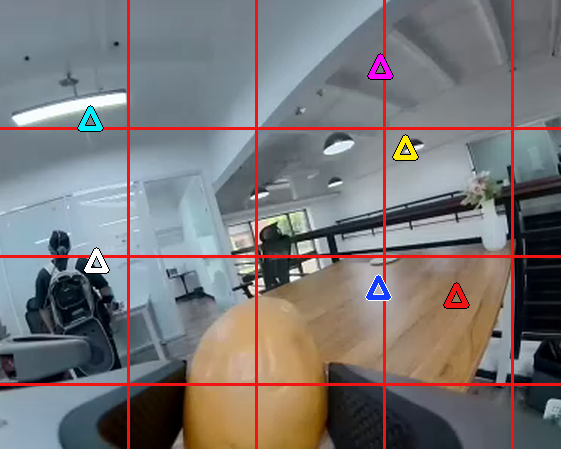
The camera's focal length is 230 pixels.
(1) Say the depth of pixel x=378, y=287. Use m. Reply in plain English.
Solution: That's 0.81 metres.
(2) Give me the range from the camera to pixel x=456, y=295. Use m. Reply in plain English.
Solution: About 0.55 metres from the camera.
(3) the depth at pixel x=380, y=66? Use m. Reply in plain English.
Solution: It's about 4.02 metres away.
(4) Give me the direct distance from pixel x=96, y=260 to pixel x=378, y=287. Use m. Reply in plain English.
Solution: I get 3.43 metres.
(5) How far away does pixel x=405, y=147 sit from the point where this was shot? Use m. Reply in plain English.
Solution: Pixel x=405, y=147 sits about 5.46 metres away.
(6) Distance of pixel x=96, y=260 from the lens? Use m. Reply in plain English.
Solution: Close to 2.56 metres.
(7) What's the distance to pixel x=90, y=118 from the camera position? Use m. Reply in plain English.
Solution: Approximately 2.59 metres.
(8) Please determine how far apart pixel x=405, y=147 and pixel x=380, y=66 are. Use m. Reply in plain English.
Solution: It's about 2.20 metres.
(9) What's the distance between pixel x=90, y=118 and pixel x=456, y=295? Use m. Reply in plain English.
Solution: It's about 4.25 metres.
